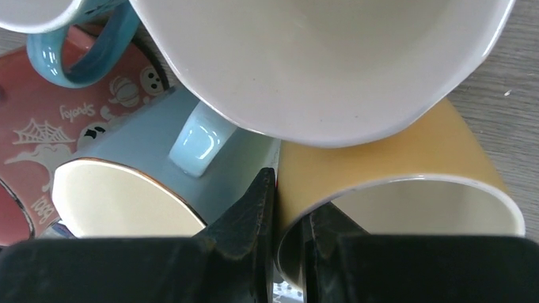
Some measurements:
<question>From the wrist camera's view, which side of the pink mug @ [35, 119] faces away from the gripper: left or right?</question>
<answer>left</answer>
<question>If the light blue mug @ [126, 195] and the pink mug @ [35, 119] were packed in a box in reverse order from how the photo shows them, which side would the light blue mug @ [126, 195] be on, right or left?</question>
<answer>left</answer>
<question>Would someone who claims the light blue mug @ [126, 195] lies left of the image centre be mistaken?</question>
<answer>no</answer>
